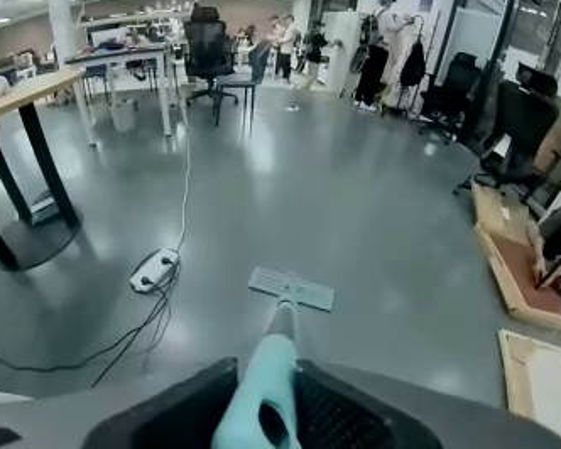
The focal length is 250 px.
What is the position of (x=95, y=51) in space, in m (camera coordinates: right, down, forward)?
(-1.374, -1.309, 1.447)

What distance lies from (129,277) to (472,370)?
5.045ft

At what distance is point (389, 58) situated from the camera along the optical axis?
295.5 centimetres

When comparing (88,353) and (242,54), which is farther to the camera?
(242,54)

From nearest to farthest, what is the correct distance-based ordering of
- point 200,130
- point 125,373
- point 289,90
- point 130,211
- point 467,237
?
point 125,373
point 130,211
point 467,237
point 200,130
point 289,90

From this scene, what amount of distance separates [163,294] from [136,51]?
1.704 m

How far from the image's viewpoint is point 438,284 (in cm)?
119.9

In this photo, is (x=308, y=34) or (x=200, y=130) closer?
(x=200, y=130)

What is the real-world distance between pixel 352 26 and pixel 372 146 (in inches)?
99.86

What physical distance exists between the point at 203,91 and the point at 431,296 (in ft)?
9.932

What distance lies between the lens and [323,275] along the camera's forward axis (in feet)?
3.788

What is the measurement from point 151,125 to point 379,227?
219.8 cm

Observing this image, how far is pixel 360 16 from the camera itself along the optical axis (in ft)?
10.509

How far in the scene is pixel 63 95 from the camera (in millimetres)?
2706

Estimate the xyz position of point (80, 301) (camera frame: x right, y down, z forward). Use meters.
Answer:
(-0.829, 0.315, 0.868)

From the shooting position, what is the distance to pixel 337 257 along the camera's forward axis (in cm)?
125.2

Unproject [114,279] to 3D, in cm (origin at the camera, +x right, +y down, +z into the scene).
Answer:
(-72.2, 23.6, 97.5)

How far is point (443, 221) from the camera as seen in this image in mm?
1625

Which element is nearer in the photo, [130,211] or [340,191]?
[130,211]

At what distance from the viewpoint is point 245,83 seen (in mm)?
2097

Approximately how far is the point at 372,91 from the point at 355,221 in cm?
274.3

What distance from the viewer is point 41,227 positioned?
1.121m

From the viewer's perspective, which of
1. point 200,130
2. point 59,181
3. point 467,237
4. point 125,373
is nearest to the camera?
point 125,373
